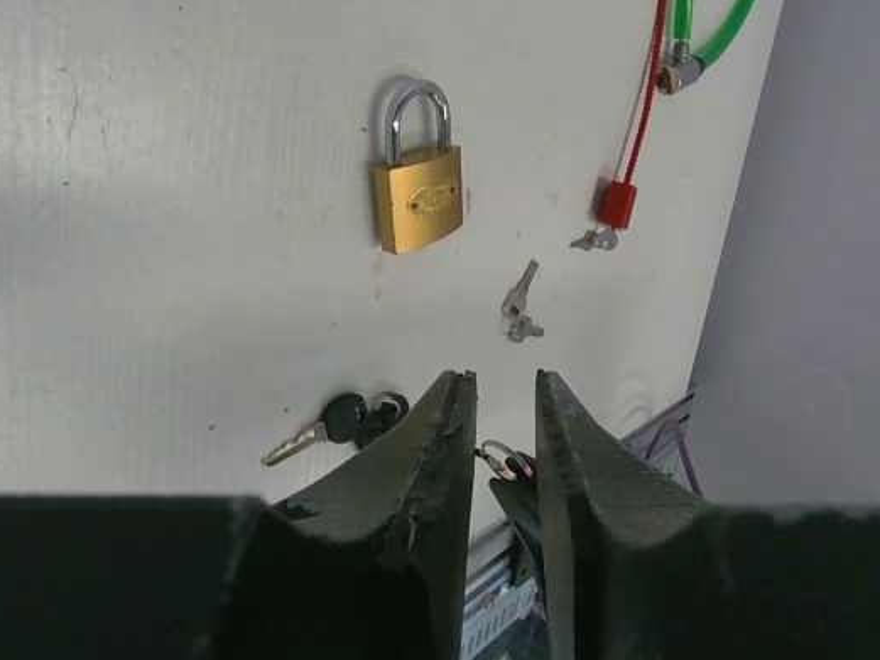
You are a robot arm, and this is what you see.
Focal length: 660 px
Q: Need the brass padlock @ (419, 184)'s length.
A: From one end to the other, the brass padlock @ (419, 184) is roughly 2.8 inches.
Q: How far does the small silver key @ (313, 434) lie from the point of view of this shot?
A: The small silver key @ (313, 434) lies at roughly 11.7 inches from the camera.
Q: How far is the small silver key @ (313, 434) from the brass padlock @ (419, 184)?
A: Between the small silver key @ (313, 434) and the brass padlock @ (419, 184), the distance is 4.8 inches.
